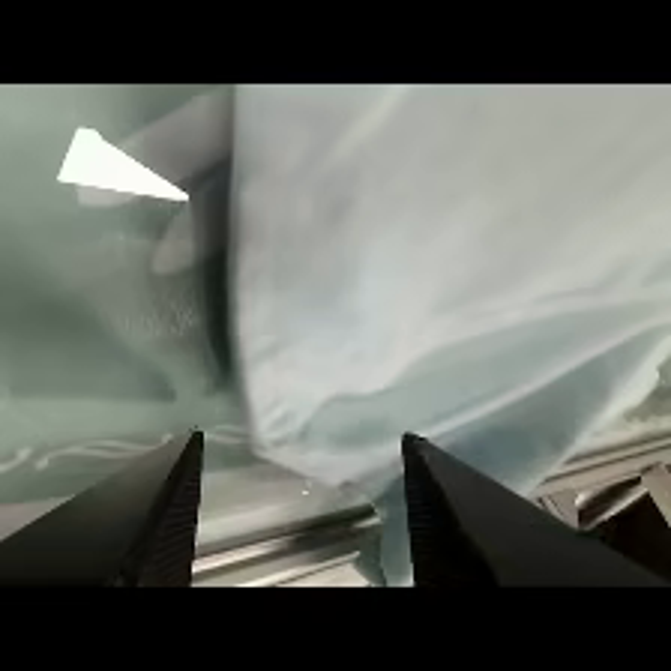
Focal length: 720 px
Could you estimate how far the surface at column 435, row 199 is from the camera?
=> About 16.7 cm
What distance separates the surface at column 67, row 468 from the surface at column 151, row 115?
=> About 10.1 cm
From the camera's point of view, how much farther is the surface at column 606, row 199 than the surface at column 73, row 259?
=> About 7.5 cm
How far does the camera sit from the surface at column 67, row 468?
=> About 18.1 cm
Tell me how far into the scene the surface at column 627, row 417 sits, measured from the camera.
=> About 40.5 cm
The surface at column 151, row 115 — depth?
=> About 11.5 cm
How far is it from the surface at column 627, row 417 over to the surface at column 73, row 259?
=> About 35.7 cm
How far away does the surface at column 345, row 408 sit from the point where this was shot?
=> About 23.1 cm
